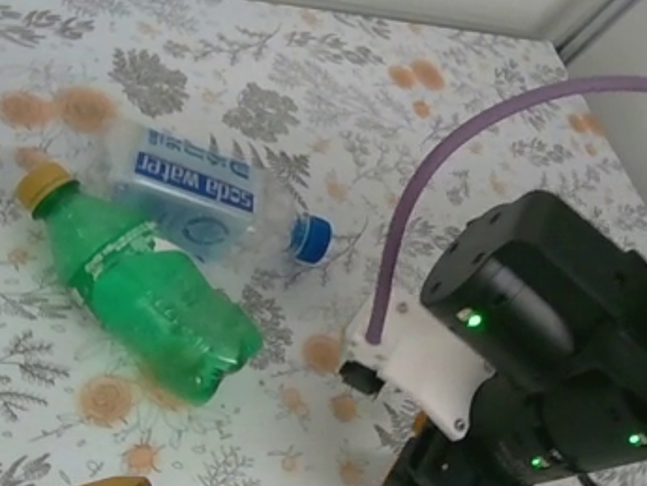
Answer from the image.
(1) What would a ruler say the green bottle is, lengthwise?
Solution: The real-world length of the green bottle comes to approximately 6.2 inches.
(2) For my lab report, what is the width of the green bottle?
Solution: To grasp the green bottle, the gripper must open about 1.9 inches.
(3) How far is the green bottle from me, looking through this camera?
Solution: From the lens, the green bottle is about 15.6 inches away.
